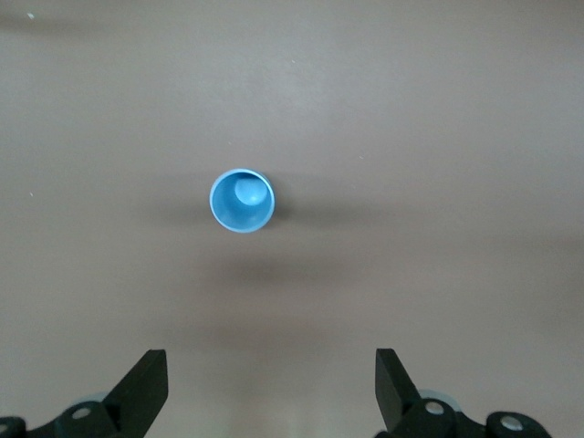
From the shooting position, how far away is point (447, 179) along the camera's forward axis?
1.748ft

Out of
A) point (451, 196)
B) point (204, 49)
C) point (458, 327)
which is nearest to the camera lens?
point (204, 49)

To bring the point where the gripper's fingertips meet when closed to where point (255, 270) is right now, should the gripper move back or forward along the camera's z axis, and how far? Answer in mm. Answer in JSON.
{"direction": "forward", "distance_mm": 401}

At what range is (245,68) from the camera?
0.489 metres

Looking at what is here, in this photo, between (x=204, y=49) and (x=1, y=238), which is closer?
(x=204, y=49)

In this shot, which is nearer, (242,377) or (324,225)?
(324,225)

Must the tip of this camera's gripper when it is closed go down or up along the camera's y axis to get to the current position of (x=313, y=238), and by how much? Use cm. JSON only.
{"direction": "up", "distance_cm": 3.8}

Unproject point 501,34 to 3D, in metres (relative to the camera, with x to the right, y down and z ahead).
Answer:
(0.284, -0.259, 0.481)

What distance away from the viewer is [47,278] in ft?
1.845

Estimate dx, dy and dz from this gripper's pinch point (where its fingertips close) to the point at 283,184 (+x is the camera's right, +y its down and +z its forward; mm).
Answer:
(-7, -120, 369)

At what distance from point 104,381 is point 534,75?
83.3cm

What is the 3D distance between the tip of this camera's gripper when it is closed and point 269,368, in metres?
0.477

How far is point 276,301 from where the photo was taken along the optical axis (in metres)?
0.578

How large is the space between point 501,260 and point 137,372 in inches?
23.20

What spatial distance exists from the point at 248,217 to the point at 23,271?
0.386 meters

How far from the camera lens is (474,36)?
0.481 meters

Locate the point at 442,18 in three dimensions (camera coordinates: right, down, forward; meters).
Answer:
(0.199, -0.277, 0.475)

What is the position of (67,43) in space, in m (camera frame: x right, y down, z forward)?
(-0.309, -0.243, 0.475)

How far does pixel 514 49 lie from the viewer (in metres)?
0.487

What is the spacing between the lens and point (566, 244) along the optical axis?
56.3 cm

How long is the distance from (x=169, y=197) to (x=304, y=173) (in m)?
0.208

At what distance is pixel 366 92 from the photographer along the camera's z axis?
500 millimetres

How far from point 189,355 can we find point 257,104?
423mm

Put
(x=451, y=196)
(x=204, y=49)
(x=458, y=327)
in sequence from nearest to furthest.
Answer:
(x=204, y=49), (x=451, y=196), (x=458, y=327)

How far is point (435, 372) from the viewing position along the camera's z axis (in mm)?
606

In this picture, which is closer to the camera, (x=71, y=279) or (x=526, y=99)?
(x=526, y=99)

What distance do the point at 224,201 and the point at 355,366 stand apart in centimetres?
36.0
